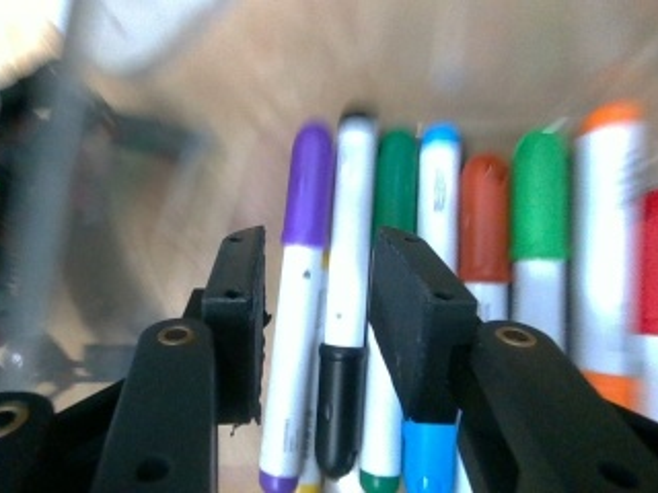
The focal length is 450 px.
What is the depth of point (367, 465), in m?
0.150
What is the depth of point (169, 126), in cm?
23.1
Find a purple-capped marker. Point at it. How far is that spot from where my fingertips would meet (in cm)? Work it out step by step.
Where the fingertips would meet: pixel (310, 272), depth ≈ 11.2 cm
Purple-capped marker: pixel (303, 235), depth ≈ 16.0 cm
Ahead = object depth - fingertip depth = 16.0 - 11.2 = 4.8 cm
Right of the fingertips ≈ 0.1 cm
Down from the fingertips ≈ -1.0 cm
Total distance = √(ahead² + right² + down²) = √(4.8² + 0.1² + (-1.0)²) = 4.9 cm
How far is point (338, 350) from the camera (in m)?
0.155
